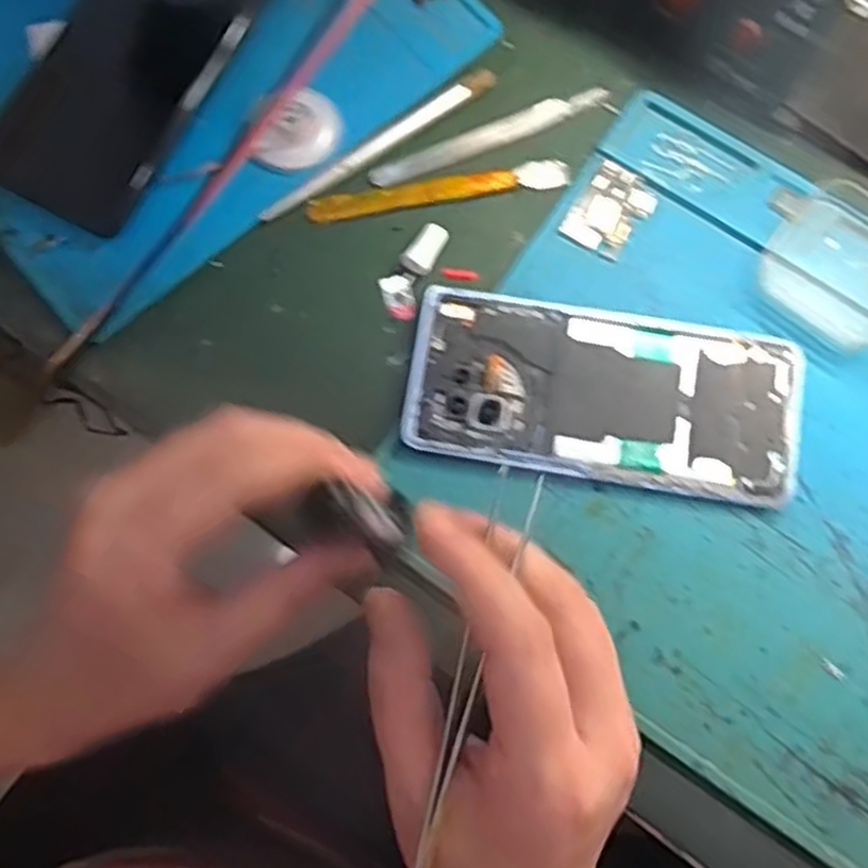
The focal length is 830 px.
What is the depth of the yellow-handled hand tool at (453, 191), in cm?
38.8
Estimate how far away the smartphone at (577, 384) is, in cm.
35.7
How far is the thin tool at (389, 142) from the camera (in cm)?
38.9
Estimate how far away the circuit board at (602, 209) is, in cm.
38.2
